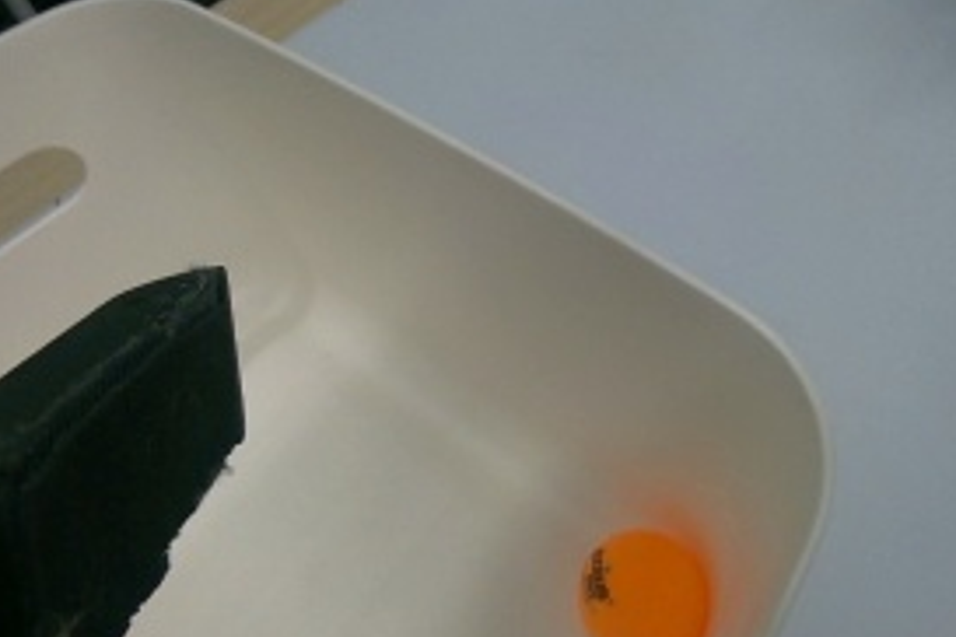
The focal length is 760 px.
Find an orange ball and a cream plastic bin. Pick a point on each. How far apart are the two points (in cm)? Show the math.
Orange ball: pixel (642, 586), depth: about 25.4 cm
Cream plastic bin: pixel (513, 397), depth: about 27.9 cm
Gap across the image: about 7.4 cm
Depth gap = 27.9 - 25.4 = 2.5 cm
Distance = sqrt(gap across the image^2 + depth gap^2) = sqrt(7.4^2 + 2.5^2) = 7.8 cm
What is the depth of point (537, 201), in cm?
18.2
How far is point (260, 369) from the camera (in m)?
0.323
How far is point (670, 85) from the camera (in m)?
0.429
